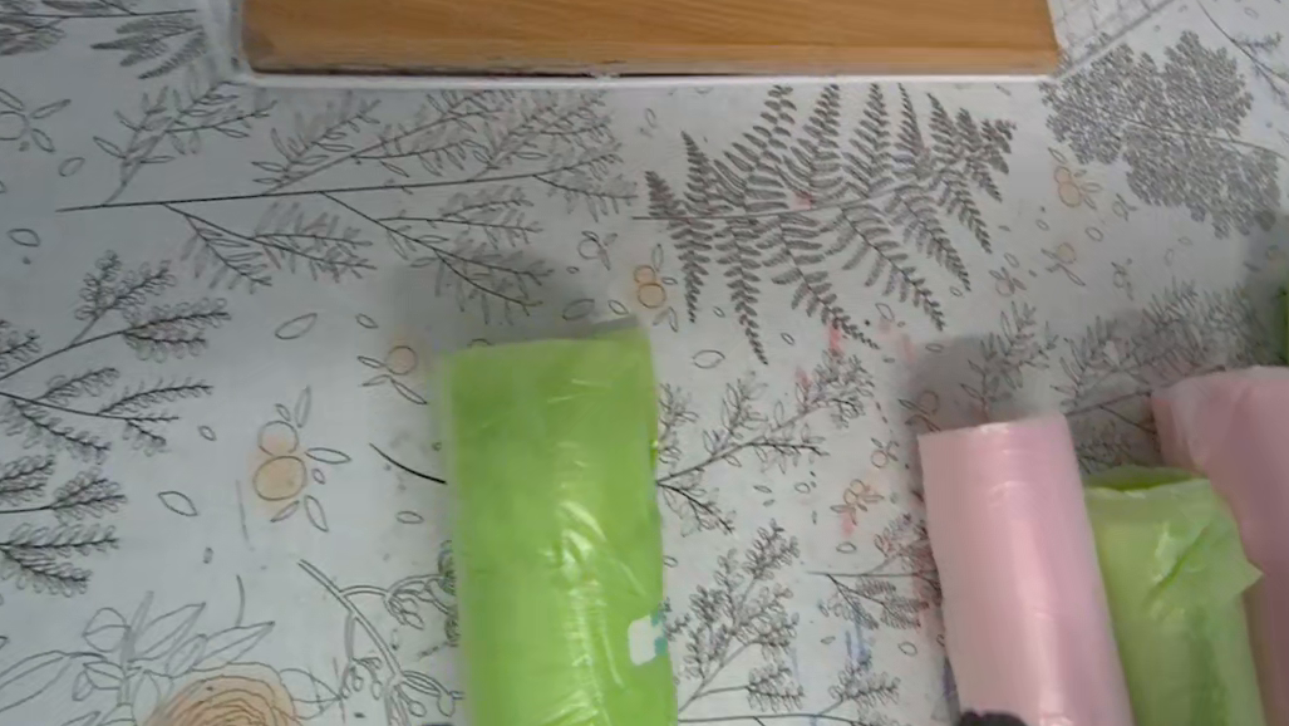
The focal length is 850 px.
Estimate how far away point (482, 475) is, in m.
0.208
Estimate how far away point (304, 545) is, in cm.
22.9
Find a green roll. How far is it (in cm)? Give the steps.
Position in the image: (550, 407)
Edge pixels: (464, 661), (667, 646)
Size in the image = √((667 - 464)² + (661 - 646)²) = 204 px
True size ≈ 5.0 cm
Depth = focal length · true size / size in the image = 850 · 5.0 / 204 = 20.8 cm
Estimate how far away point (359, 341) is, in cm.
24.5
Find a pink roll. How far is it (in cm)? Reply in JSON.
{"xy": [1235, 433], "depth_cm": 29.8}
